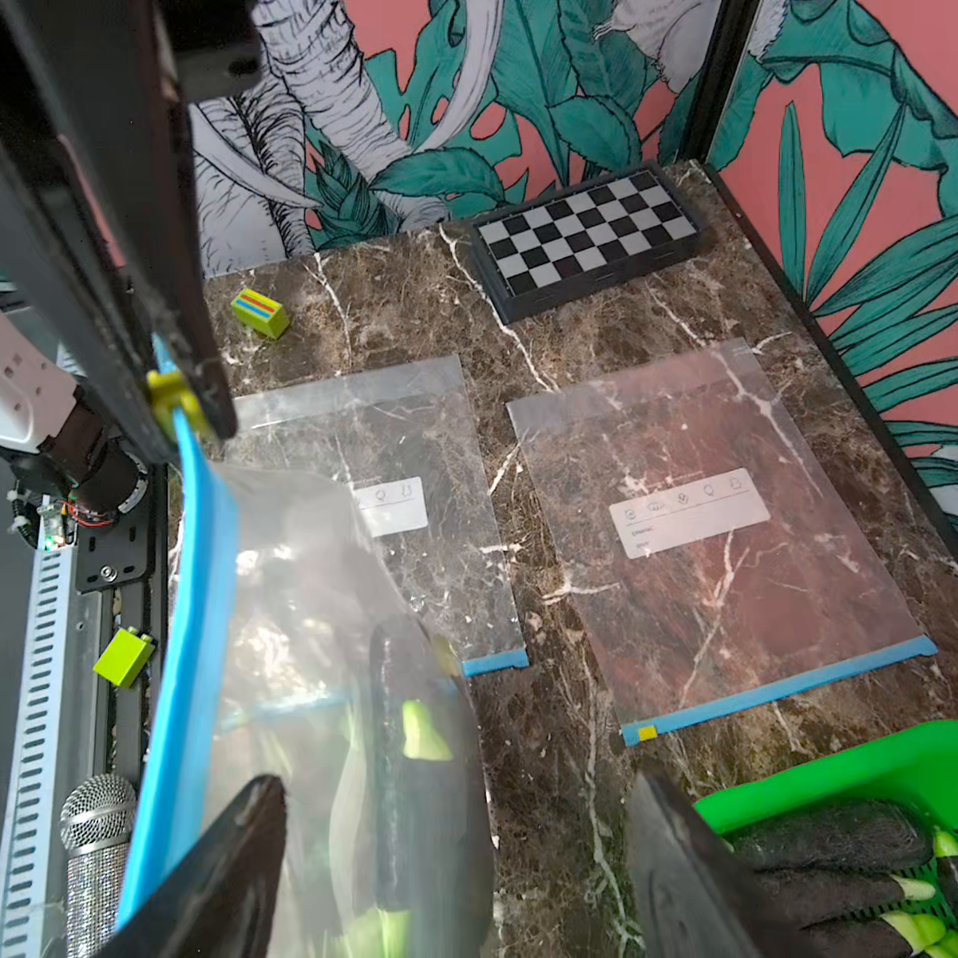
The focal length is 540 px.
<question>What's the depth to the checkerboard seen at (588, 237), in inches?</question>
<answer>Looking through the camera, the checkerboard seen at (588, 237) is about 24in away.</answer>
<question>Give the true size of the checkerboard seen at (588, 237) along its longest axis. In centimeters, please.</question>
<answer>The estimate for the length of the checkerboard seen at (588, 237) is 25cm.</answer>
